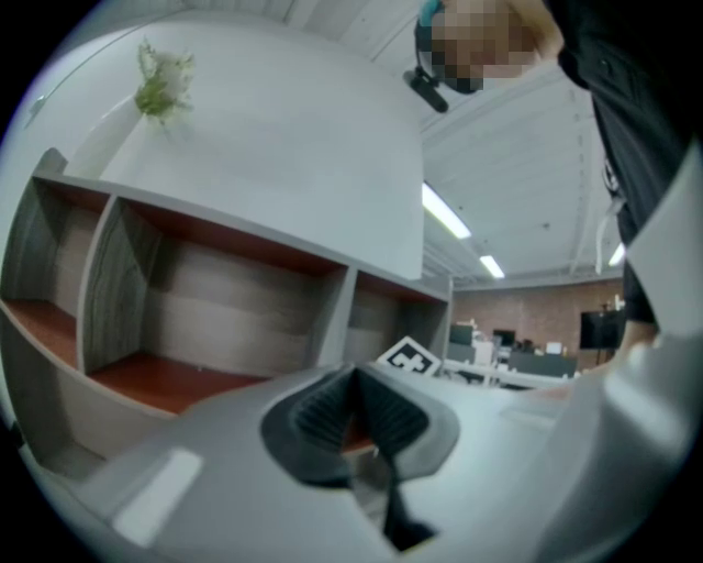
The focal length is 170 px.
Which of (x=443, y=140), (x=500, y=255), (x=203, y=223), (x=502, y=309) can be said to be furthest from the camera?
(x=502, y=309)

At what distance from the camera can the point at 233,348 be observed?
231 millimetres

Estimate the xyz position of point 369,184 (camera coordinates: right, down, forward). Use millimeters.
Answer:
(48, -271, 422)

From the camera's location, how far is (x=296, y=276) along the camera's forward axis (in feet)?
0.952

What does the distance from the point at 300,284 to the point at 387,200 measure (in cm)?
35.2

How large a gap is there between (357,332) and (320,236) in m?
0.221

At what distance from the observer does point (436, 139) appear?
116.3 cm

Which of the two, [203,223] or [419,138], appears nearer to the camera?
[203,223]

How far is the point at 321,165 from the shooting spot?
346mm

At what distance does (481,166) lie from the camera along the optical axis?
1263 millimetres

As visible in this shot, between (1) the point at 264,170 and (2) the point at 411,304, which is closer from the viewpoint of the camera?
(1) the point at 264,170

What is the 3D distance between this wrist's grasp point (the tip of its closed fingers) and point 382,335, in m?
0.301

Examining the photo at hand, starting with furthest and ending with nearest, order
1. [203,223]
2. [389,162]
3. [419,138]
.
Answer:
[419,138], [389,162], [203,223]

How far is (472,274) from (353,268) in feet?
15.941

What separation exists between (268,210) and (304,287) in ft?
0.535

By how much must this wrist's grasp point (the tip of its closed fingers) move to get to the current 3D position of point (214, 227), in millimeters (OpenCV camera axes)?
(-157, -112, 35)

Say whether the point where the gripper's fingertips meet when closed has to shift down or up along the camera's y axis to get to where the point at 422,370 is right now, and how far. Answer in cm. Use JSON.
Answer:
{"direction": "down", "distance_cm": 6.3}

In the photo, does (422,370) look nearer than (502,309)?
Yes

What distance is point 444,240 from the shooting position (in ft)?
9.379

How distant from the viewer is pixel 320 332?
0.780 ft

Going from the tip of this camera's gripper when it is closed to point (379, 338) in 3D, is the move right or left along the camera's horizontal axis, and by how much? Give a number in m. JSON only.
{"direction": "right", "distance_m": 0.058}

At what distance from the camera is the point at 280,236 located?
0.552ft

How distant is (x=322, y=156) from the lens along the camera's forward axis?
0.349 meters

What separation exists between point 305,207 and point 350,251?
0.136m

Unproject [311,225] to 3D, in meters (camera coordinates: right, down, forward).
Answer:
(-0.084, -0.114, 0.324)

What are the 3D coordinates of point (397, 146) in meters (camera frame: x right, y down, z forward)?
(0.172, -0.520, 0.524)

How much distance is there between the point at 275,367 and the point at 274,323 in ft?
0.263
